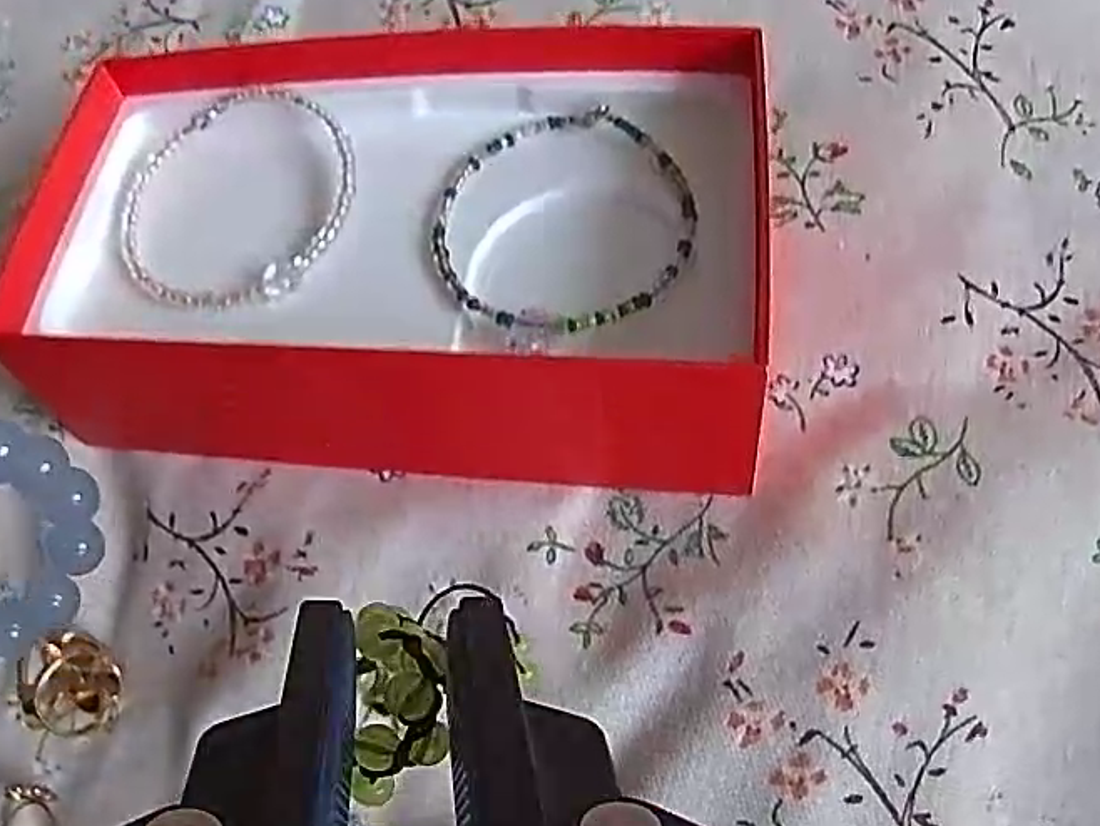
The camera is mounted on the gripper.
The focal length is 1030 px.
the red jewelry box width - 109 mm
